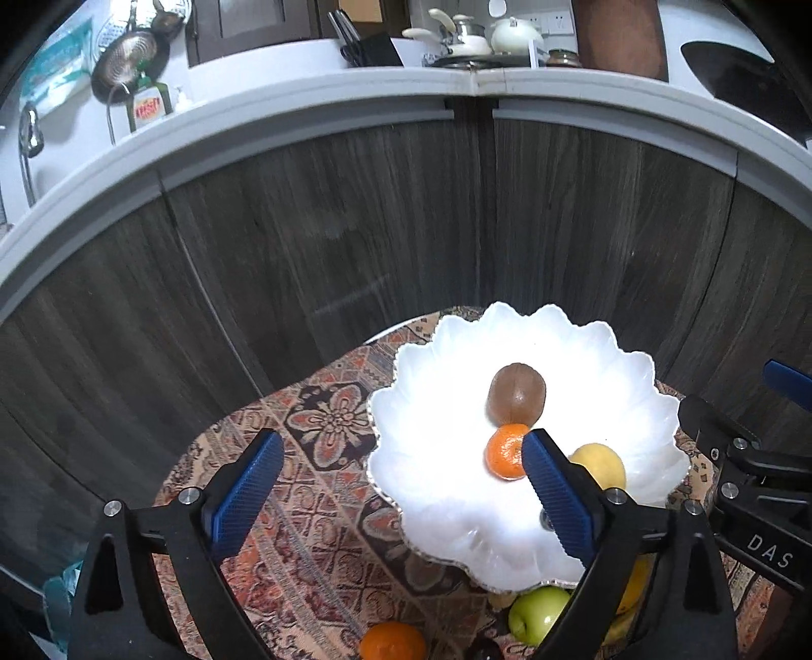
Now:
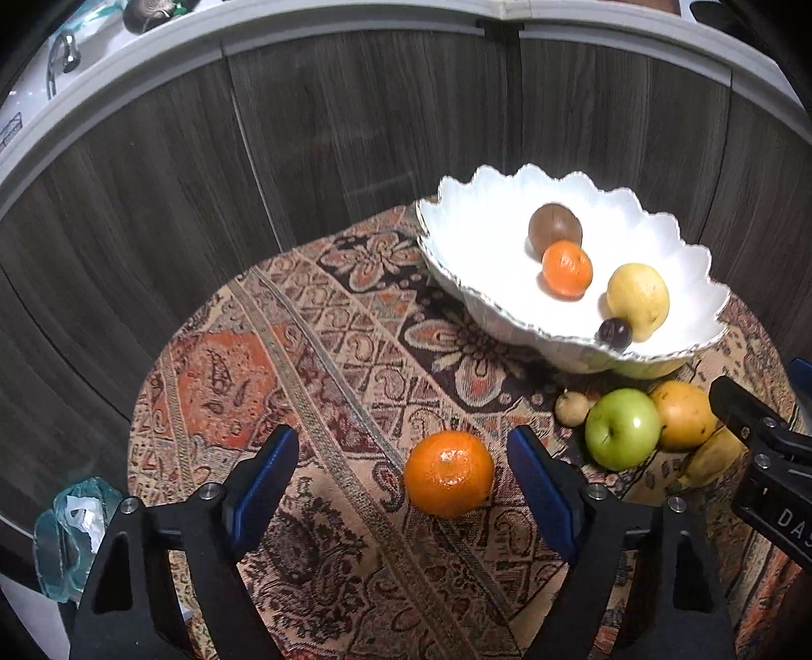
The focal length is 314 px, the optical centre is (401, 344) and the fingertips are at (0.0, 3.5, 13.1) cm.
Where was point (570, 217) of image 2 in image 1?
[533, 380]
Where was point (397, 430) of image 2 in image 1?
[357, 606]
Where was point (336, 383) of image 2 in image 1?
[307, 565]
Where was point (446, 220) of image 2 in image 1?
[400, 408]
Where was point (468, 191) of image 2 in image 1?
[428, 350]
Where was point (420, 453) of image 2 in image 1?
[373, 627]
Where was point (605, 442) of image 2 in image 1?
[520, 632]
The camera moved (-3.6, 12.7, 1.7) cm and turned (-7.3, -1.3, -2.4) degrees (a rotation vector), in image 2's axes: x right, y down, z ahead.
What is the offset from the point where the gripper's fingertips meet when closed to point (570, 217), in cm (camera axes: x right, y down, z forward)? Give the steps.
In image 1: (533, 380)
Lens distortion: too large to triangulate
Depth ≈ 24.6 cm
Right of the camera ≈ 15.8 cm
Down from the camera ≈ -11.9 cm
From the fingertips = (right, down, depth) - fingertips = (15.8, -11.9, 24.6) - (0.0, 3.5, 13.1) = (15.8, -15.4, 11.5) cm
Between the fingers? no
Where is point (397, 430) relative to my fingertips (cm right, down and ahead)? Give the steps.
In image 1: (357, 606)
Lens distortion: too large to triangulate
Depth ≈ 18.8 cm
Right of the camera ≈ -0.3 cm
Down from the camera ≈ 5.3 cm
From the fingertips = (right, down, depth) - fingertips = (-0.3, 5.3, 18.8) - (0.0, 3.5, 13.1) = (-0.3, 1.8, 5.7) cm
Between the fingers? no
